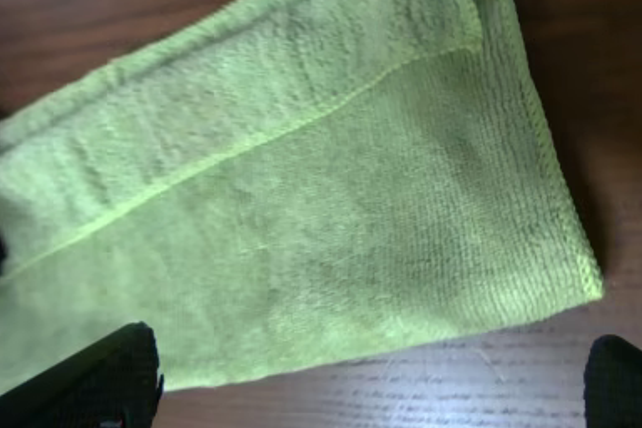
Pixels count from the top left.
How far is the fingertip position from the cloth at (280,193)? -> 4.1 inches
